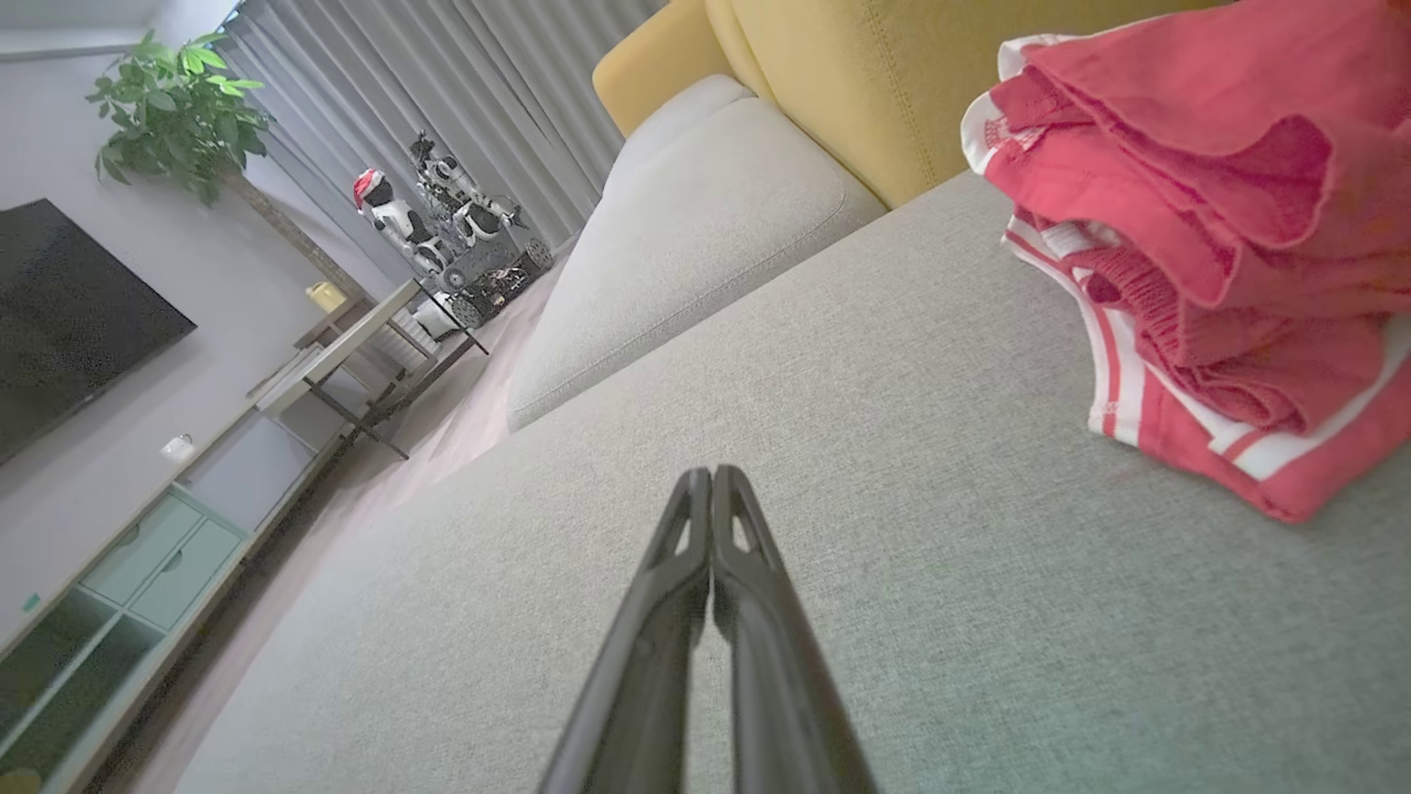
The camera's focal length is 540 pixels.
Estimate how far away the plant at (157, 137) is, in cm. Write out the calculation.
Actual size: about 76.2 cm
Edges: (112, 179), (227, 73)
Apparent size = sqrt((227 - 112)^2 + (179 - 73)^2) = 156 px
Depth = focal length * actual size / apparent size = 540 * 76.2 / 156 = 263.8 cm
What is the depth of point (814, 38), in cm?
56.6
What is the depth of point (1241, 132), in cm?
13.2
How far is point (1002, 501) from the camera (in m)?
0.193
